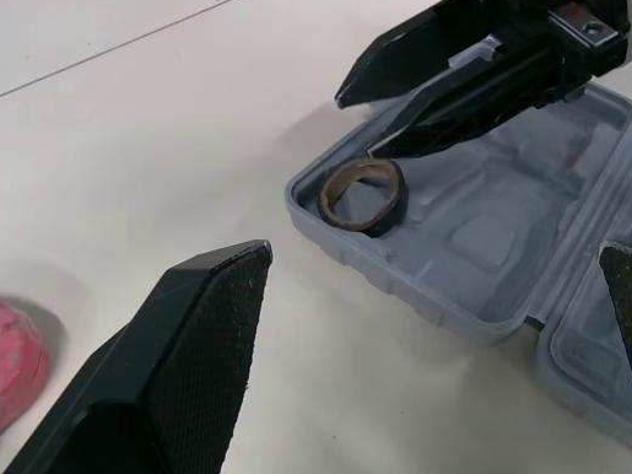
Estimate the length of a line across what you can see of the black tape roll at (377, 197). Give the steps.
True size ≈ 4.1 cm
Endpoints: (325, 183), (407, 206)
Size in the image = sqrt((407 - 325)^2 + (206 - 183)^2) = 85 px
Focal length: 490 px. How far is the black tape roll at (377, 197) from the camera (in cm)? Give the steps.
Depth = focal length * true size / size in the image = 490 * 4.1 / 85 = 23.6 cm
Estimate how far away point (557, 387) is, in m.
0.180
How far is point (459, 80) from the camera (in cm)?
17.9
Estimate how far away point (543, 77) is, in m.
0.176
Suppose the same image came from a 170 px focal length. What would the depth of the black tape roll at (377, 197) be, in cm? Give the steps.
Depth = focal length * true size / size in the image = 170 * 4.1 / 85 = 8.2 cm
